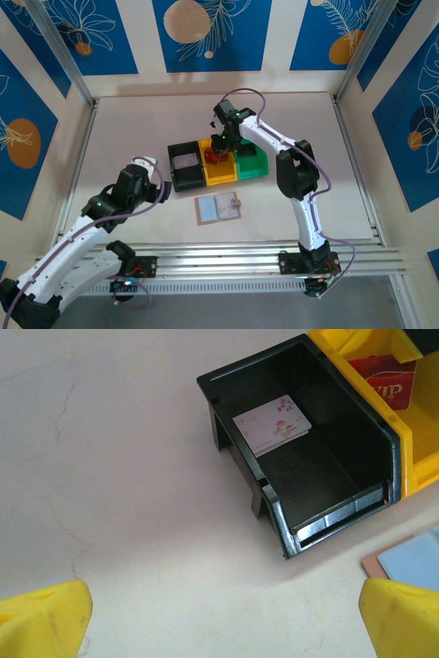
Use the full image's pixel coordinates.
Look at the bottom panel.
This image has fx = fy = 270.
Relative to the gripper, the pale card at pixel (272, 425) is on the right.
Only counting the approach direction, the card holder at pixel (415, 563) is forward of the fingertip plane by 12.4 cm.
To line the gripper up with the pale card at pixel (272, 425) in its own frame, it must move 0.9 cm up.
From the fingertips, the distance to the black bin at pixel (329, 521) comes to 16.8 cm.
